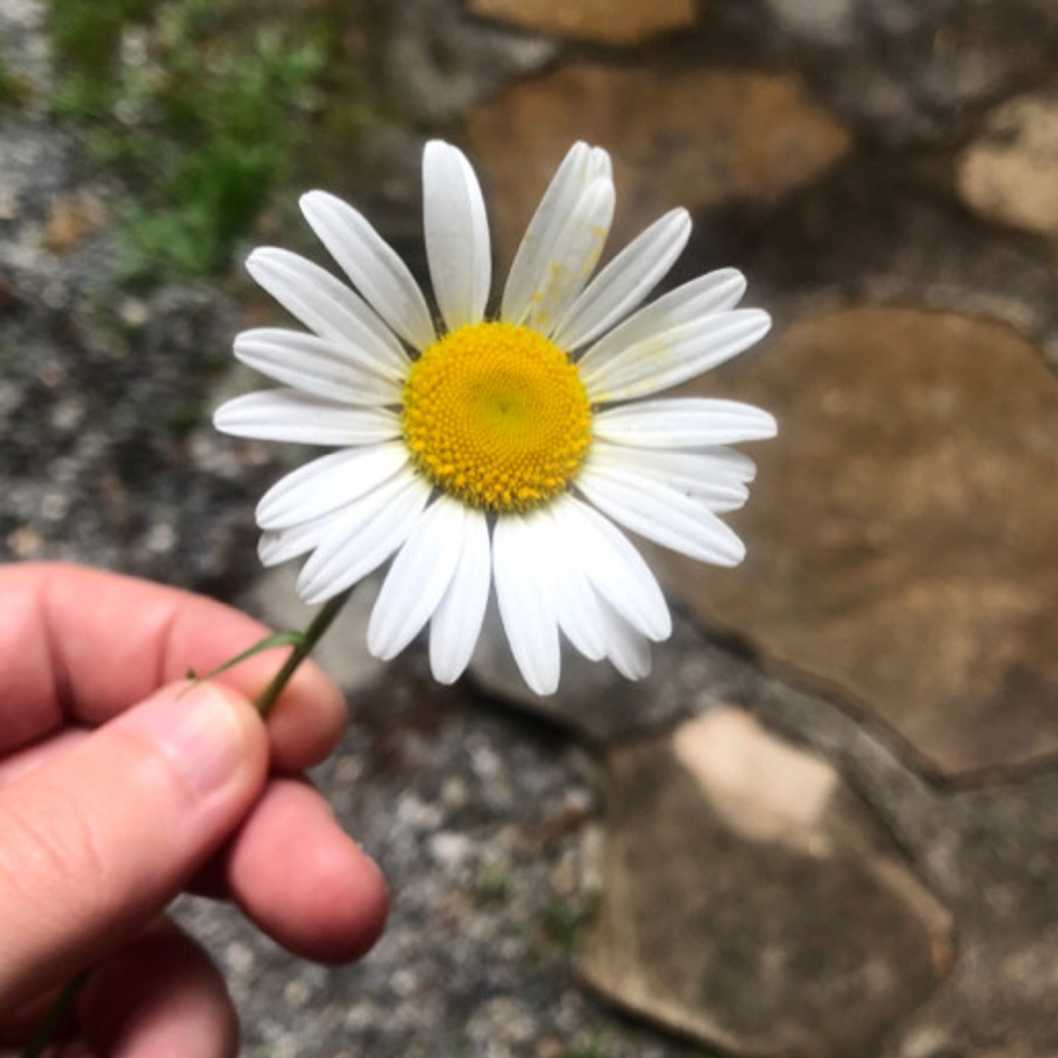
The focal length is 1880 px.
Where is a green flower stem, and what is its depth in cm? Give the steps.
Pixel: (300, 651)
Edge pixels: (259, 711), (348, 589)
Size in the image = sqrt((348 - 259)^2 + (711 - 589)^2) = 151 px
Physical size ≈ 1.3 cm
Distance from the camera = focal length * physical size / size in the image = 1880 * 1.3 / 151 = 16.2 cm
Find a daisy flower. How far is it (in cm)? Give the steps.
Pixel: (501, 422)
Edge pixels: (240, 335), (740, 505)
Size in the image = sqrt((740 - 240)^2 + (505 - 335)^2) = 528 px
Physical size ≈ 4.7 cm
Distance from the camera = focal length * physical size / size in the image = 1880 * 4.7 / 528 = 16.7 cm
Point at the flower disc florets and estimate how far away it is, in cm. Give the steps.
Pixel: (496, 416)
Edge pixels: (426, 350), (565, 484)
Size in the image = sqrt((565 - 426)^2 + (484 - 350)^2) = 193 px
Physical size ≈ 1.7 cm
Distance from the camera = focal length * physical size / size in the image = 1880 * 1.7 / 193 = 16.6 cm
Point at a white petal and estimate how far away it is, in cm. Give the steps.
Pixel: (455, 234)
Edge pixels: (443, 143), (468, 323)
Size in the image = sqrt((468 - 443)^2 + (323 - 143)^2) = 182 px
Physical size ≈ 1.6 cm
Distance from the camera = focal length * physical size / size in the image = 1880 * 1.6 / 182 = 16.5 cm
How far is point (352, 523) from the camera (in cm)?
15.9
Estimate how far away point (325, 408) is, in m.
0.162
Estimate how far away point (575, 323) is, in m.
0.172
